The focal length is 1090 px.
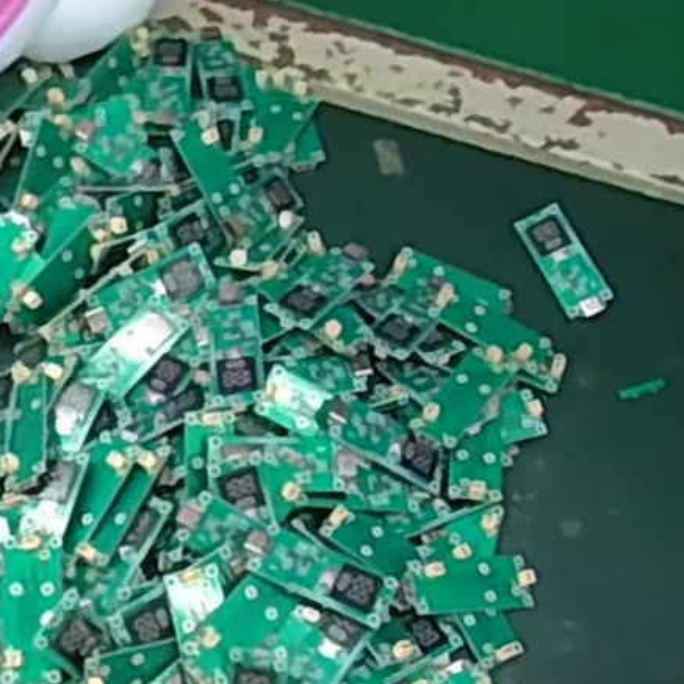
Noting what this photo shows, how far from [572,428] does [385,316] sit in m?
0.08

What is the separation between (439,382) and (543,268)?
7.6 centimetres

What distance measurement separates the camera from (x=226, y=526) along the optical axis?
0.37m

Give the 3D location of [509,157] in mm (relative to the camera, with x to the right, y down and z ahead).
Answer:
(72, -80, 482)

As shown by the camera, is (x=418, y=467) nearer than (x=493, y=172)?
Yes

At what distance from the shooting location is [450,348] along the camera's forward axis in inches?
16.53

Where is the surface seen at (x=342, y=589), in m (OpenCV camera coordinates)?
(0.000, 0.082, 0.357)

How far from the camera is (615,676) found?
14.94 inches

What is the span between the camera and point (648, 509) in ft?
1.34

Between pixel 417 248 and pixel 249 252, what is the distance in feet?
0.24

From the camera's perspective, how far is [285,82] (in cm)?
48.7

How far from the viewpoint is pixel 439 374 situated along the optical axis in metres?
0.42

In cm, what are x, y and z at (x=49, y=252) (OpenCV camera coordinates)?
(-11.1, -3.4, 41.2)

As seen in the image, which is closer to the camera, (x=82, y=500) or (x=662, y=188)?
(x=82, y=500)

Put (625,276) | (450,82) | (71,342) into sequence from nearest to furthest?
1. (71,342)
2. (625,276)
3. (450,82)

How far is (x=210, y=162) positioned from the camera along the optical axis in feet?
1.41

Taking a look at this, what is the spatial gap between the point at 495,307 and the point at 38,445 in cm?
18.4

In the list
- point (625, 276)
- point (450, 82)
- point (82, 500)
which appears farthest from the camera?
point (450, 82)

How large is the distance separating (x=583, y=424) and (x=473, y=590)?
8.2 centimetres

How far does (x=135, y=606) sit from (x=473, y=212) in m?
0.22

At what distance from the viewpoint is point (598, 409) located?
425 mm

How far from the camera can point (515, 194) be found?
0.47m

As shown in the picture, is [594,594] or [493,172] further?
[493,172]
